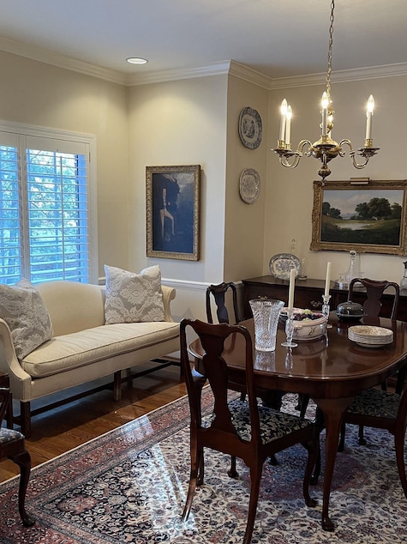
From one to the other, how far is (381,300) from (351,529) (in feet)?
7.49

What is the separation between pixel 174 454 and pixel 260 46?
316 centimetres

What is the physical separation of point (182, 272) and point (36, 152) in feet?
5.70

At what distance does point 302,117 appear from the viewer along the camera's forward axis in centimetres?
524

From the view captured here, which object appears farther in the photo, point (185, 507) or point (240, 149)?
point (240, 149)

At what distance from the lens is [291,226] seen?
17.7ft

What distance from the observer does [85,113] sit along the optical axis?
4.99 m

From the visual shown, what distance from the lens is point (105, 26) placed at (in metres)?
3.87

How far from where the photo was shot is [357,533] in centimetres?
249

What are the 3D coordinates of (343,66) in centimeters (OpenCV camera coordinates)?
(126, -184, 481)

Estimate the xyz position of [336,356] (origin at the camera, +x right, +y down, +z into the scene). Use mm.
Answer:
(693, 441, 2756)

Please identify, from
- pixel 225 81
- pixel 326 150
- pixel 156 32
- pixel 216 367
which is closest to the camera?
pixel 216 367

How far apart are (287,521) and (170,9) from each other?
3.13m

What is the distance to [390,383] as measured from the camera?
4.74 meters

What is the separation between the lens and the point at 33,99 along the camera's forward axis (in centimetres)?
452

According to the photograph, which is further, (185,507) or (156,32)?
(156,32)

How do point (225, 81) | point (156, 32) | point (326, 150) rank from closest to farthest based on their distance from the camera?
point (326, 150), point (156, 32), point (225, 81)

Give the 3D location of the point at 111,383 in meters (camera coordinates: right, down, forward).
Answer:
(-0.75, 0.91, 4.33)

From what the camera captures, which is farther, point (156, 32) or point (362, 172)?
point (362, 172)

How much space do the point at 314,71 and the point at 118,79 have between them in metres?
1.91

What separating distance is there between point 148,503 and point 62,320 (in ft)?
6.66

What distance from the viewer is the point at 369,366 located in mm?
2566

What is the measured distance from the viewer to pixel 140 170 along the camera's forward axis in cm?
545
